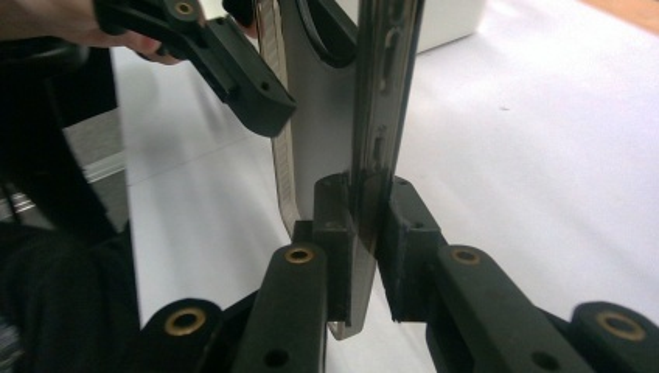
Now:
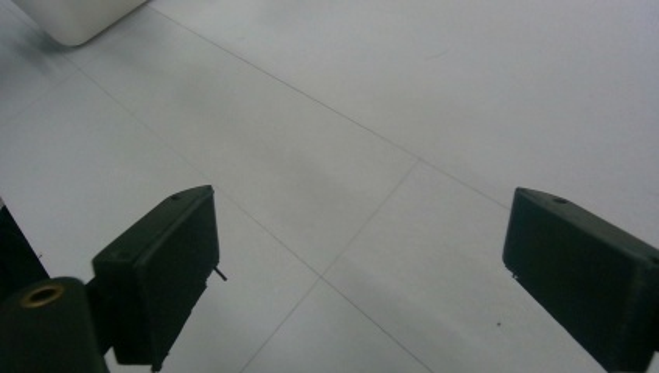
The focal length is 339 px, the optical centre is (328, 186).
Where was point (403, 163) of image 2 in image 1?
out of view
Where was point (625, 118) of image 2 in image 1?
out of view
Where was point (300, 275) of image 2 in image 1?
out of view
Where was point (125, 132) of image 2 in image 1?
[269, 242]
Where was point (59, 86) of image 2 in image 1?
[222, 150]
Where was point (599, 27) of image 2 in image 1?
out of view
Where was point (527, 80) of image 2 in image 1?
out of view
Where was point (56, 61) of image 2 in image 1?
[227, 119]
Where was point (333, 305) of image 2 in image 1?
out of view
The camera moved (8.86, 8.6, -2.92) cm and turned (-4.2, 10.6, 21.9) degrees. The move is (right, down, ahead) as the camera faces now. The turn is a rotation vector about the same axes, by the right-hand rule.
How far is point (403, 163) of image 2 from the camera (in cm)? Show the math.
Same point in image 1: out of view, so can't triangulate
Depth by eye: about 20.9 cm
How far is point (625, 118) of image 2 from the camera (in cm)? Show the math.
Same point in image 1: out of view, so can't triangulate
Depth by eye: about 19.9 cm
